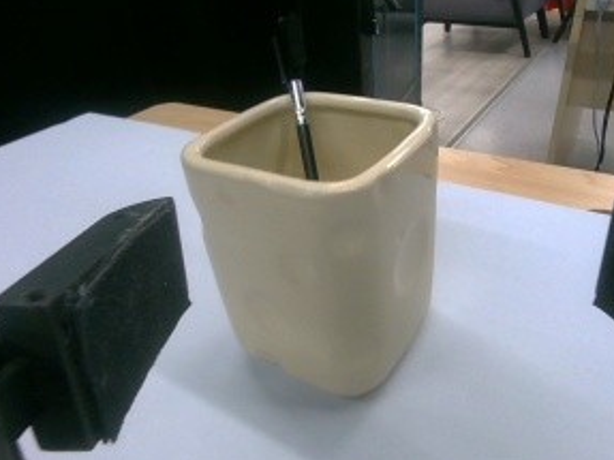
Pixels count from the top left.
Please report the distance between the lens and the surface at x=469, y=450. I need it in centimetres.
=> The estimated depth of the surface at x=469, y=450 from the camera is 17.7cm.
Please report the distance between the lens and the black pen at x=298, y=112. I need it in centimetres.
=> The estimated depth of the black pen at x=298, y=112 from the camera is 21.2cm.
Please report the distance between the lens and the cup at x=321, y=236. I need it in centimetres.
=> The estimated depth of the cup at x=321, y=236 from the camera is 15.1cm.
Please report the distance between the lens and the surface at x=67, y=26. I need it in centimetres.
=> The estimated depth of the surface at x=67, y=26 from the camera is 116.7cm.
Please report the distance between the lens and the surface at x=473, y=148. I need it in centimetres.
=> The estimated depth of the surface at x=473, y=148 from the camera is 189.4cm.
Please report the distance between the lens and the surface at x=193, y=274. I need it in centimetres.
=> The estimated depth of the surface at x=193, y=274 from the camera is 29.7cm.
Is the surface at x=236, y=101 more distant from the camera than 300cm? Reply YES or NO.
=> NO
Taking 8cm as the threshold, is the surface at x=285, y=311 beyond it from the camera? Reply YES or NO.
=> YES
